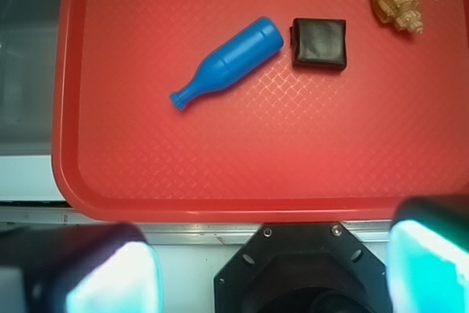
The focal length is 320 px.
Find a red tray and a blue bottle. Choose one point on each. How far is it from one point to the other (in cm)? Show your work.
Red tray: pixel (294, 145), depth ≈ 30.0 cm
Blue bottle: pixel (257, 43), depth ≈ 28.7 cm
Gap in the image plane ≈ 9.8 cm
Depth gap = 30.0 - 28.7 = 1.3 cm
Distance = √(gap in the image plane² + depth gap²) = √(9.8² + 1.3²) = 9.9 cm
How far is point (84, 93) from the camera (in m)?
0.301
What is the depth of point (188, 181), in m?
0.295
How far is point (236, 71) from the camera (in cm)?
28.7
